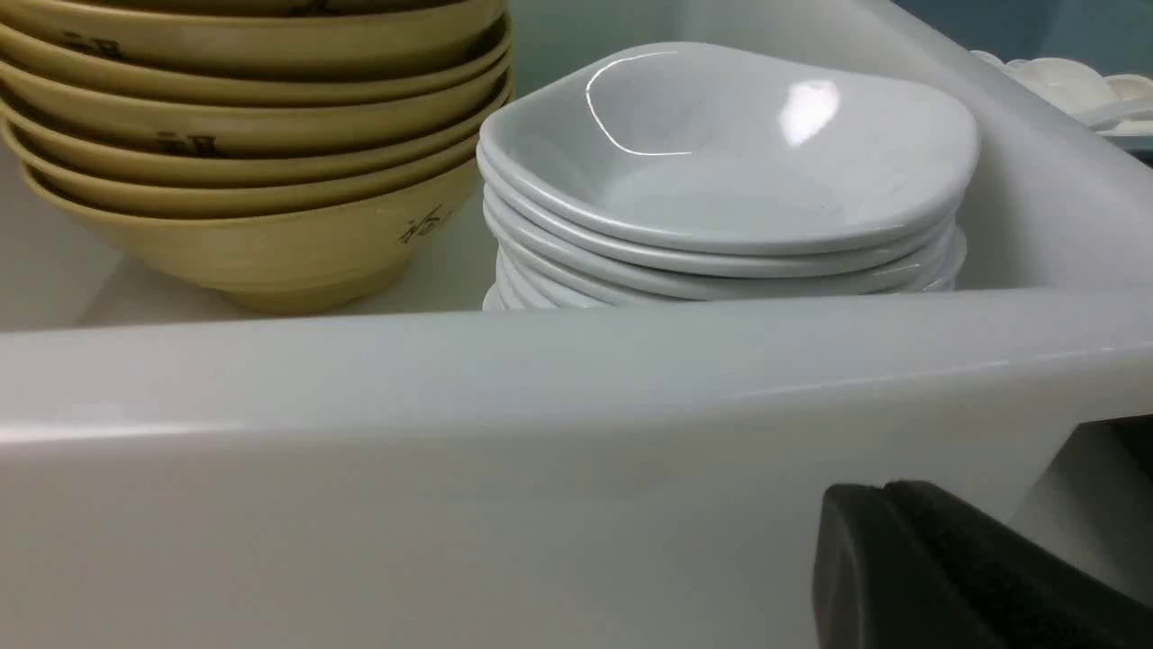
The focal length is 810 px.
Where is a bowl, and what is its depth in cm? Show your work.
Position in the image: (394, 43)
Edges: (46, 40), (478, 40)
Size in pixels = 478 − 46 = 432 px
True size ≈ 14.6 cm
Distance = focal length × true size ÷ size in pixels = 810 × 14.6 ÷ 432 = 27.4 cm
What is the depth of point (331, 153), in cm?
29.4
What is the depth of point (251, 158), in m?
0.28
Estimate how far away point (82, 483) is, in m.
0.12
